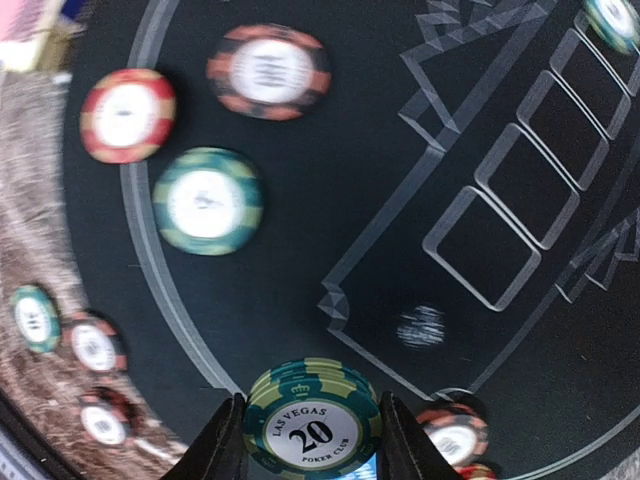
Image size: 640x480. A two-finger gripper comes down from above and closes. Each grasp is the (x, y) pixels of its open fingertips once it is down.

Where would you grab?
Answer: [[142, 207], [282, 199]]

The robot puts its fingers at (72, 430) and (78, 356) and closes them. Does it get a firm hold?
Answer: No

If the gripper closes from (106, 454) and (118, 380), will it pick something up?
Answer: Yes

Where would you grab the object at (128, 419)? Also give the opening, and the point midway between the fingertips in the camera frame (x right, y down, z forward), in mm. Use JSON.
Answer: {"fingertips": [[71, 379], [147, 454]], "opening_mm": 60, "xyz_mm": [-113, 100, 151]}

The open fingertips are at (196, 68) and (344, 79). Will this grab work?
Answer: Yes

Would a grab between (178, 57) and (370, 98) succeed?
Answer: Yes

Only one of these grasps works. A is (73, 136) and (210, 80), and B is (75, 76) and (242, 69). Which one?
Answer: A

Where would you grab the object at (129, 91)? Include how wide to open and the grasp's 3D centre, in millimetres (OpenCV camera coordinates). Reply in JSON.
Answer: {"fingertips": [[113, 188], [164, 51]], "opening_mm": 63, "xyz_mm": [-74, -52, 126]}

